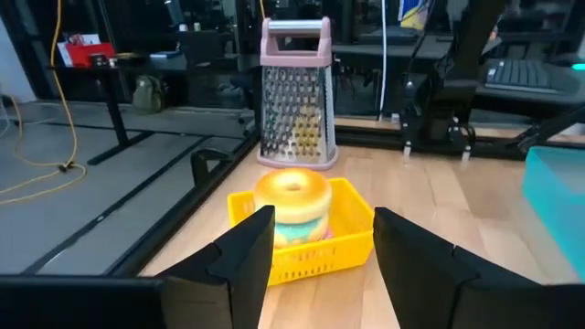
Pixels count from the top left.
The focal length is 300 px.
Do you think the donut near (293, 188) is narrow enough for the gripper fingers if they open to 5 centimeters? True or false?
false

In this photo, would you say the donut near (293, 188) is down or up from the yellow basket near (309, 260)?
up

